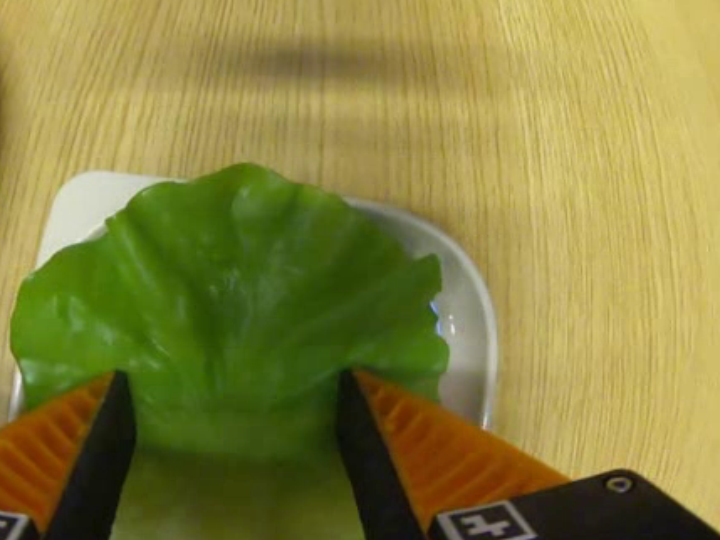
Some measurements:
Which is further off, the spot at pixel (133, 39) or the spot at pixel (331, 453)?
The spot at pixel (133, 39).
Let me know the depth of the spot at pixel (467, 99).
19.5 cm.
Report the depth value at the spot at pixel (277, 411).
14.0 cm.
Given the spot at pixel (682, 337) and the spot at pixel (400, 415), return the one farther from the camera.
The spot at pixel (682, 337).
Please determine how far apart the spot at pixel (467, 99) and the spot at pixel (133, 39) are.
13.0 cm.
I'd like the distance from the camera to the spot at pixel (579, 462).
18.1 cm.
